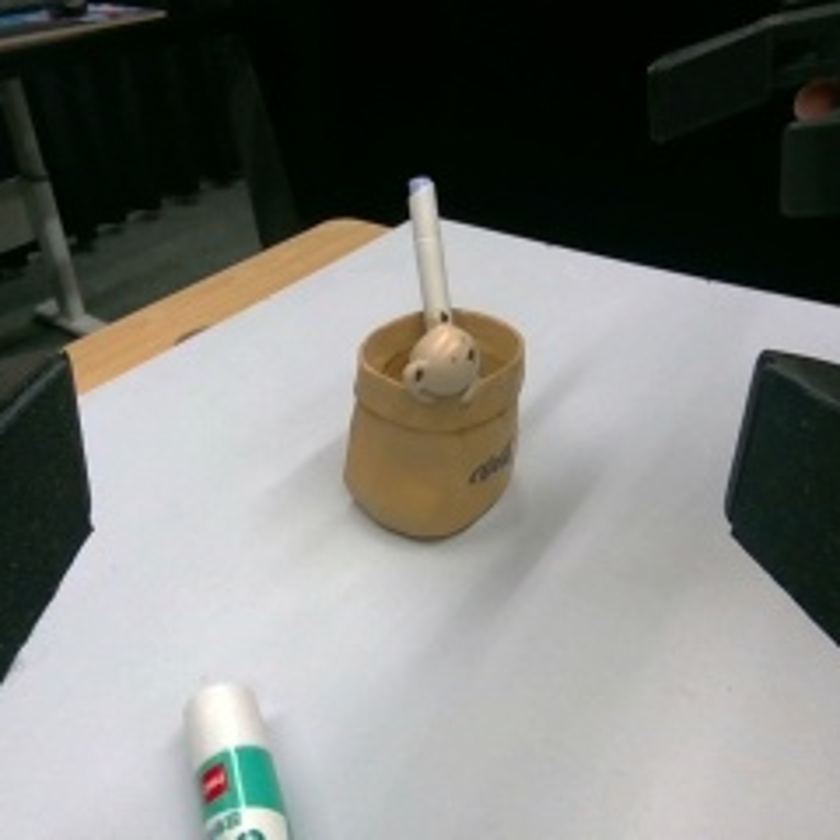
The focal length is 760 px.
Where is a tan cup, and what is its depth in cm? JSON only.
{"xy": [428, 467], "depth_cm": 32.2}
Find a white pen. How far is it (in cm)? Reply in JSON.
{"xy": [421, 190], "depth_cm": 35.3}
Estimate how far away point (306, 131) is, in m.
1.474
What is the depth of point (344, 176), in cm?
150.3
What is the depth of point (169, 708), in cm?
28.2
